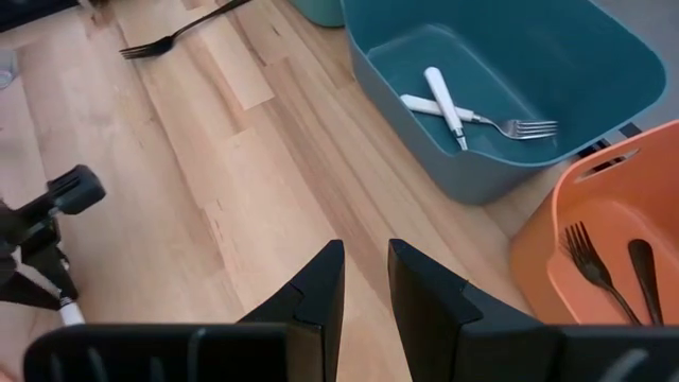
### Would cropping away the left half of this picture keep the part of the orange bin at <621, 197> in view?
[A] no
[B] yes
B

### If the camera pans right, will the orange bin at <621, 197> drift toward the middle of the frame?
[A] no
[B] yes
B

